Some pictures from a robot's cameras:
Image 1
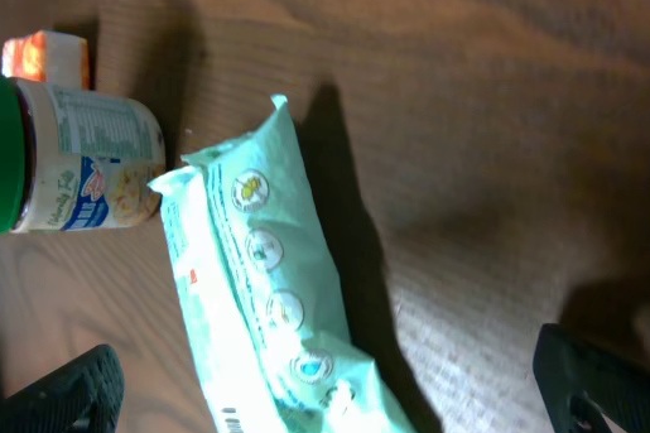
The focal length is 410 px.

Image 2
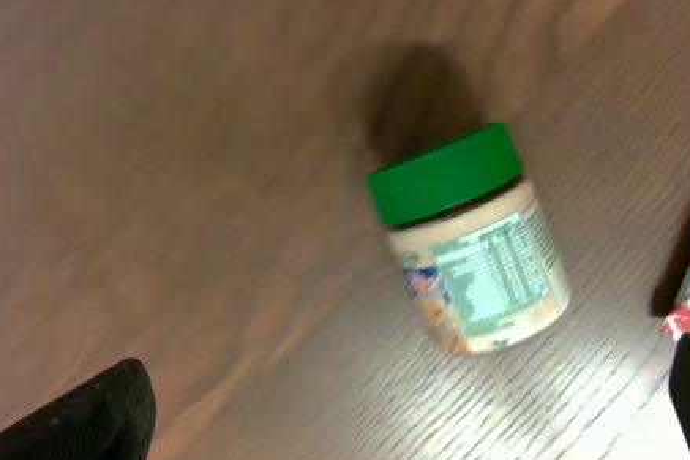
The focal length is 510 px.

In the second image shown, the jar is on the right.
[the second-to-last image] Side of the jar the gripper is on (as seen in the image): right
